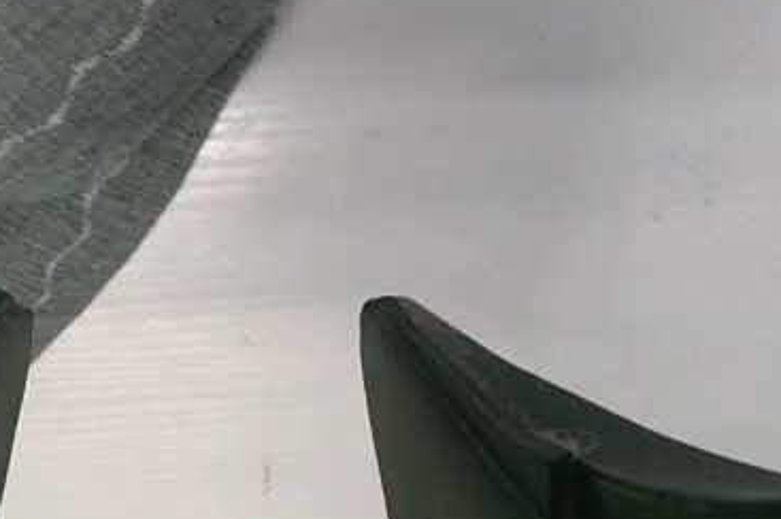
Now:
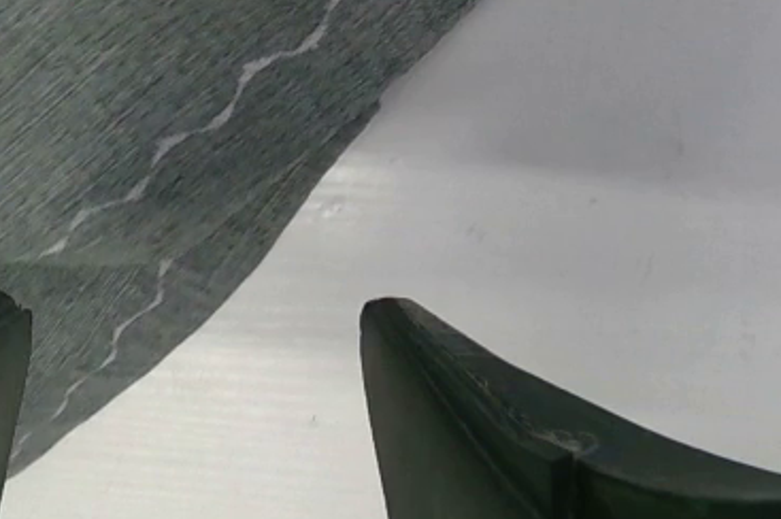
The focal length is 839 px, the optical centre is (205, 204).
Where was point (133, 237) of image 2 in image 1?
[57, 163]
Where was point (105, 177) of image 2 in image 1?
[25, 107]
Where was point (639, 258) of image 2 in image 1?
[519, 143]
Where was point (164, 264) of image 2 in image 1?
[89, 196]
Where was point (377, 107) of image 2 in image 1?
[272, 21]
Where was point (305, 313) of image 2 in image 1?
[226, 232]
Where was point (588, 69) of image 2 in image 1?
out of view
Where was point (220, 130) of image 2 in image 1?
[129, 52]
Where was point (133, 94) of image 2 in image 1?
[45, 24]
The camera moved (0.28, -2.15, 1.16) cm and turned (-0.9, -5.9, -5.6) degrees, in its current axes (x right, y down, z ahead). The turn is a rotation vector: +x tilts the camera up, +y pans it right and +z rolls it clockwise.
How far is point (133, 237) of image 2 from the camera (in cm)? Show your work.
Match in image 1: (57, 163)
Lens distortion: small
Corrected for the turn = (57, 163) rotated by (0.9, 5.9, 5.6) degrees = (150, 140)
Parallax in y = 140 - 237 = -97 px
Pixels from centre = 140 - 204 = -64 px
Depth = (focal length × move down - pixels from centre × move ahead) / parallax = (839 × (-2.15) - (-64) × 1.16) / (-97) = (-1803.85 - (-74.24)) / (-97) = -1729.61 / (-97) = 17.8 cm
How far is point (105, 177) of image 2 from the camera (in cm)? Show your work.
Match in image 1: (25, 107)
Lens distortion: small
Corrected for the turn = (25, 107) rotated by (0.9, 5.9, 5.6) degrees = (124, 83)
Parallax in y = 83 - 177 = -94 px
Pixels from centre = 83 - 204 = -121 px
Depth = (focal length × move down - pixels from centre × move ahead) / parallax = (839 × (-2.15) - (-121) × 1.16) / (-94) = (-1803.85 - (-140.36)) / (-94) = -1663.49 / (-94) = 17.7 cm
